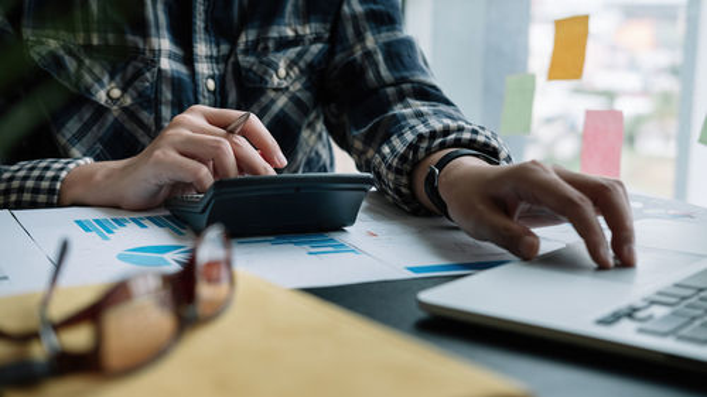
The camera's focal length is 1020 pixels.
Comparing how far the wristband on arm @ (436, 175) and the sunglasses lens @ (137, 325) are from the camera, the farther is the wristband on arm.
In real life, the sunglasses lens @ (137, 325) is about 0.057 m long.
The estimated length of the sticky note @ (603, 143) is 0.072 m.
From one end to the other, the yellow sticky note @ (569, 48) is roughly 0.073 m.
